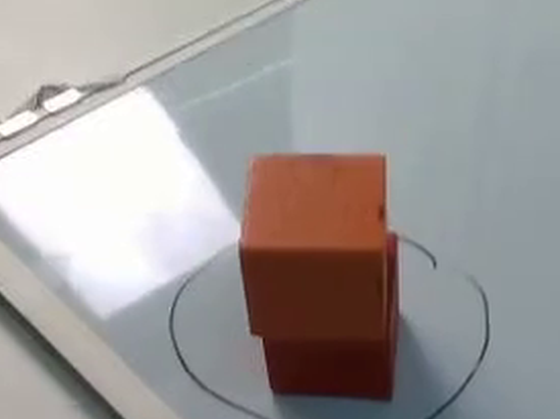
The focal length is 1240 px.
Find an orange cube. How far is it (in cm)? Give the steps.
Location: (312, 243)
Edge pixels: (314, 155), (314, 338)
Apparent span = 338 − 155 = 183 px
True span ≈ 6.7 cm
Depth = focal length × true span / apparent span = 1240 × 6.7 / 183 = 45.4 cm
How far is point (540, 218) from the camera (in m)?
0.570
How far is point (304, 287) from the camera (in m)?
0.436
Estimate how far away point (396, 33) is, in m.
0.671
